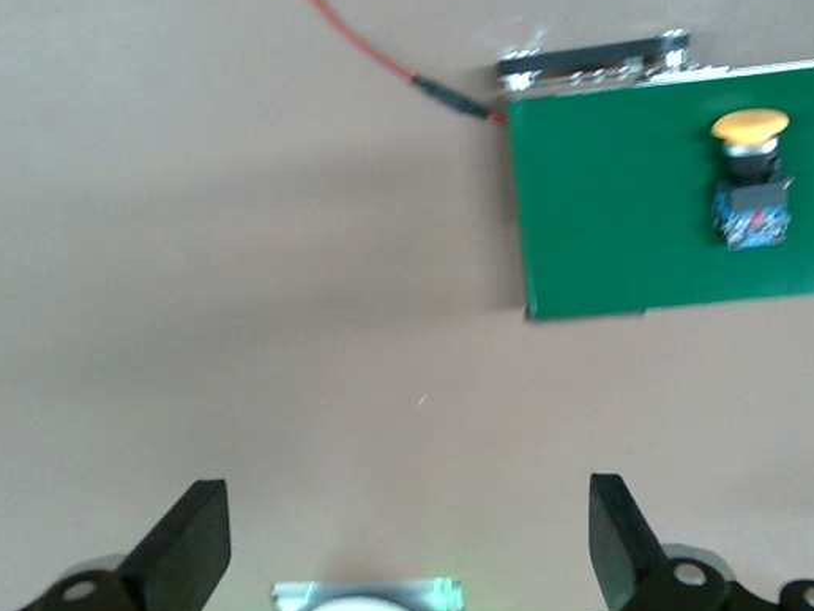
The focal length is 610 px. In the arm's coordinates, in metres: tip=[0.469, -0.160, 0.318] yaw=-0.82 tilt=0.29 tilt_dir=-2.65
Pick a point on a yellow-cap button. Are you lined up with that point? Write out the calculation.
Yellow-cap button: pixel (742, 127)
Spot straight below the gripper: (468, 188)
Offset right in the image: about 0.167 m
Offset up in the image: about 0.057 m
Image right, in the arm's axes = (cos(yaw), sin(yaw)) = (cos(-0.82), sin(-0.82)) = (0.682, -0.731)
Image up, in the arm's axes = (-sin(yaw), cos(yaw)) = (0.731, 0.682)
Move = offset right * image right + offset up * image up = 0.167 * (0.682, -0.731) + 0.057 * (0.731, 0.682) = (0.156, -0.083) m
Target = tip + move = (0.469, -0.160) + (0.156, -0.083) = (0.625, -0.243) m
Distance to move = sqrt(0.156^2 + (-0.083)^2) = 0.177 m
Lined up (within 0.02 m)? 0.177 >= 0.02, so no
